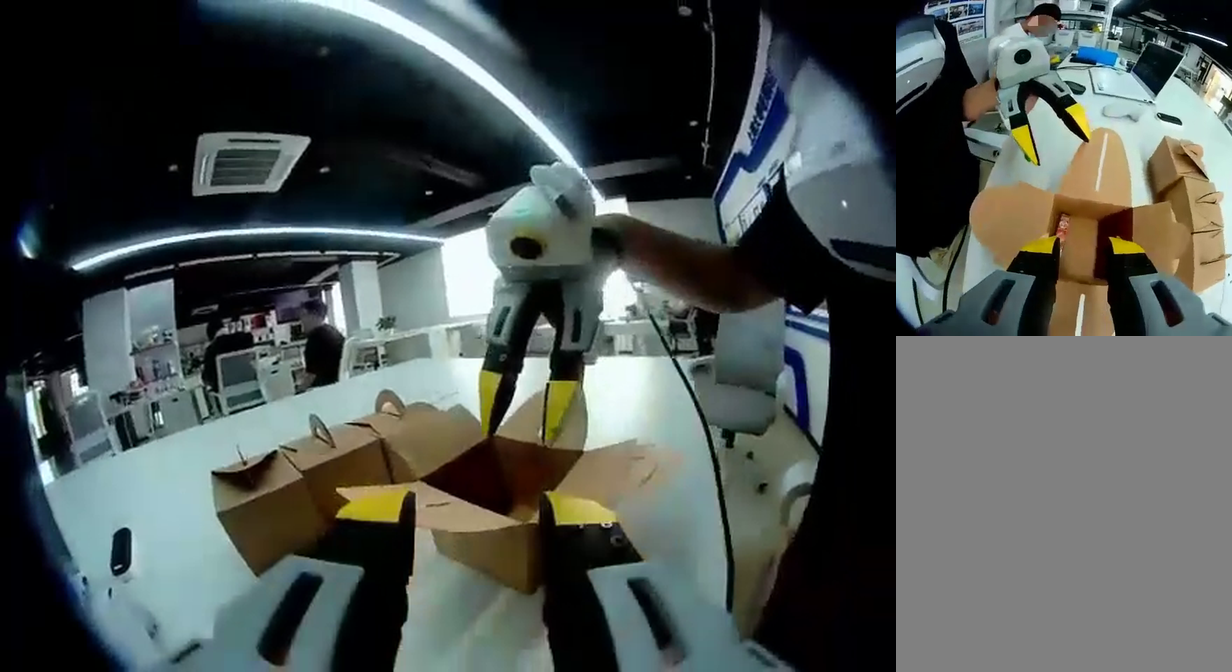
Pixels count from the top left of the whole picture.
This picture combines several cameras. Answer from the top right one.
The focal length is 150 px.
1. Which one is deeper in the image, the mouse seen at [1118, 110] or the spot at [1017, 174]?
mouse seen at [1118, 110]
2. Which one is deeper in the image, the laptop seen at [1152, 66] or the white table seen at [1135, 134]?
laptop
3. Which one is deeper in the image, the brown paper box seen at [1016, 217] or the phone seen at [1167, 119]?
phone
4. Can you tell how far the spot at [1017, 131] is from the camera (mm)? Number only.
155
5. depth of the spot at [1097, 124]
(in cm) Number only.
37.6
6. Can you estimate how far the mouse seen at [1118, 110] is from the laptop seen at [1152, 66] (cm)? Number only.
37.2
